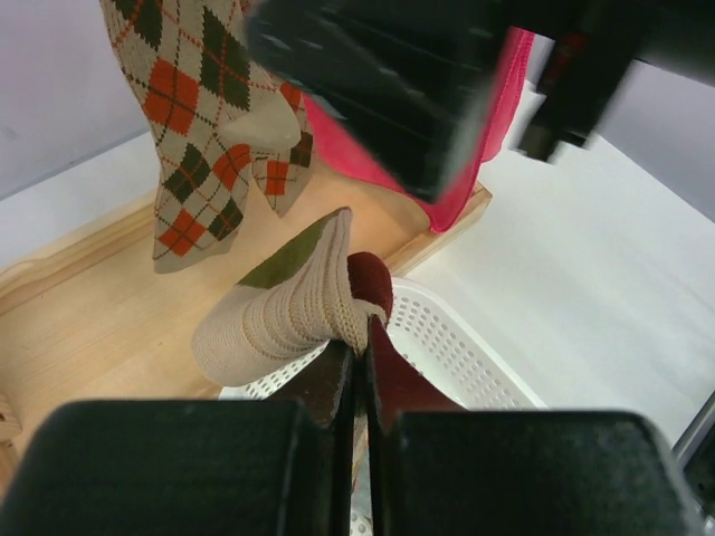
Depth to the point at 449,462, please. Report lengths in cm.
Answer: 3.2
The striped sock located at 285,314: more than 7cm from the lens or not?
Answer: yep
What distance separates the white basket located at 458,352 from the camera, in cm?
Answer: 43.0
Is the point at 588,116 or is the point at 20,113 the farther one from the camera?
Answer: point at 20,113
